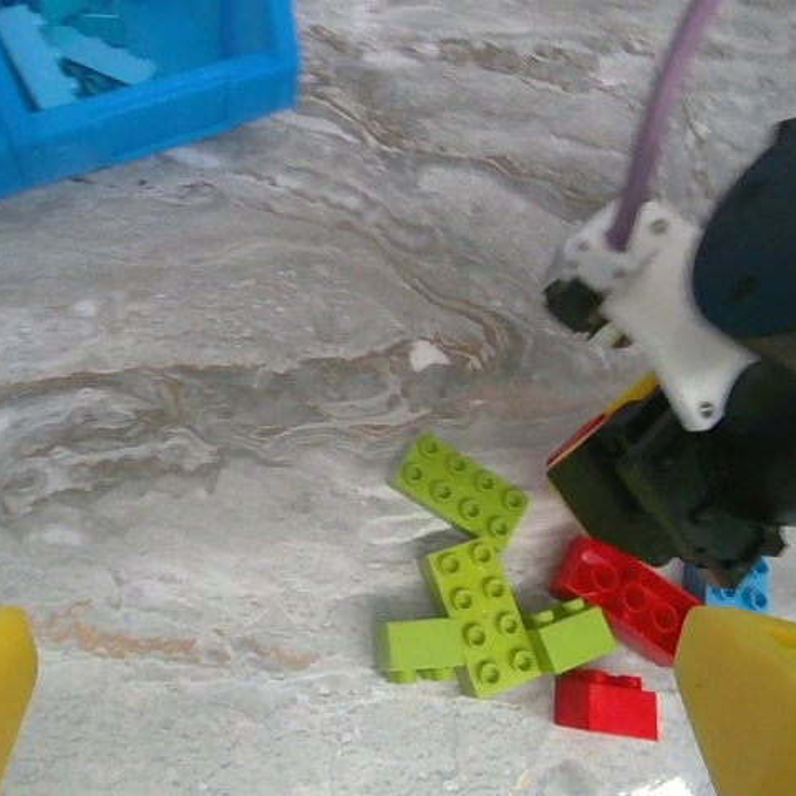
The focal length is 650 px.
Q: Of the lime green brick at column 445, row 481 and the lime-green brick at column 571, row 634, how many sit further right in the photo than the lime-green brick at column 571, row 634: none or one?
A: None.
Q: Compared with the red plastic brick at column 592, row 700, which side edge of the frame is the lime green brick at column 445, row 481 farther from, right or left?
A: Right.
Q: If the screen darkens row by row starting at the top, which of the red plastic brick at column 592, row 700 or the lime green brick at column 445, row 481 goes dark first?
A: The lime green brick.
Q: Which way, left or right, is the correct direction to pan the camera to centre the lime-green brick at column 571, row 634?
A: Right.
